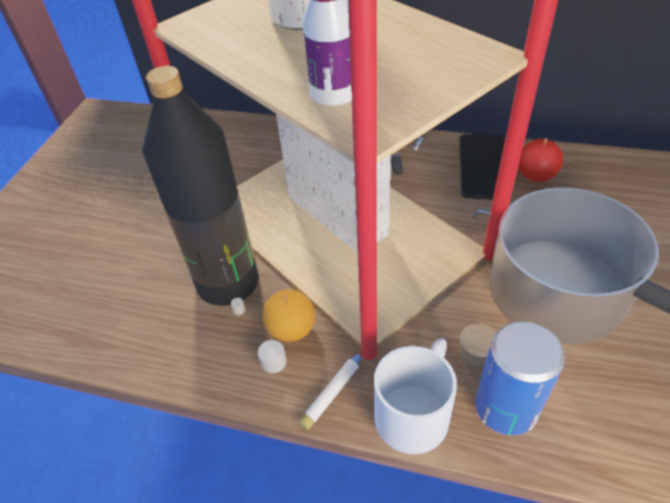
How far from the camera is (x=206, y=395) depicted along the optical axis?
0.650 meters

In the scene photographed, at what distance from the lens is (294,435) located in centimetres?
61.8

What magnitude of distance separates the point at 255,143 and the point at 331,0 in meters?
0.527

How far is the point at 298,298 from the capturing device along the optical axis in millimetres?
669

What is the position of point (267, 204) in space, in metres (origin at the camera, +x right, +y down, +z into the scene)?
(-0.104, -0.071, 0.856)

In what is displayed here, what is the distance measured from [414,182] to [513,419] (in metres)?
0.418

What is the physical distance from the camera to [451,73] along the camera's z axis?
1.796 ft

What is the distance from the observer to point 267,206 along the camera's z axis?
852 mm

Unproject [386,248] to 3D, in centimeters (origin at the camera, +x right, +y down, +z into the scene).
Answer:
(7.0, -0.4, 78.2)

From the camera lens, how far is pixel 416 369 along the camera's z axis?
24.07 inches

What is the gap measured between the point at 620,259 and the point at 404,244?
270 millimetres

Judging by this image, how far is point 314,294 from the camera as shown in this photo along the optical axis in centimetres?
73.4

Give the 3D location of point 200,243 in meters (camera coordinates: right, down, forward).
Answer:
(-0.157, -0.009, 0.648)

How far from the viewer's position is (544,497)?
1.864 ft

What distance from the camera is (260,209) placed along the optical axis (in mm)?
849
